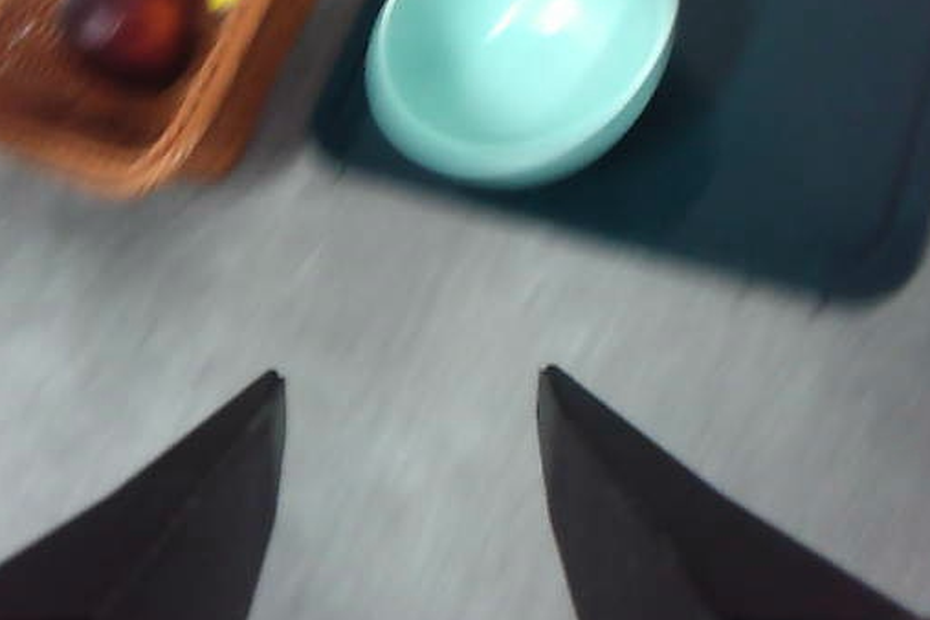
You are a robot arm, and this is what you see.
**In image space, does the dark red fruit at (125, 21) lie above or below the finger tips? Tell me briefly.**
In the photo, the dark red fruit at (125, 21) is above the finger tips.

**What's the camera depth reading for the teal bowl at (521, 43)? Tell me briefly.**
About 376 mm from the camera.

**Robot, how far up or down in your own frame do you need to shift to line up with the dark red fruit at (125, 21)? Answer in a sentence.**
Go 3 mm up.

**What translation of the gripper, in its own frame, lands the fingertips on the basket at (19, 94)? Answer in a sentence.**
The hand-frame displacement from the fingertips to the basket at (19, 94) is 225 mm to the left, 46 mm down and 367 mm forward.

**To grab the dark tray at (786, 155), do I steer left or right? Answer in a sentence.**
Pretty sure it's right.

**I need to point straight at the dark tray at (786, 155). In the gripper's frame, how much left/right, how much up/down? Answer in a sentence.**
It's 141 mm to the right and 26 mm down in the gripper's frame.

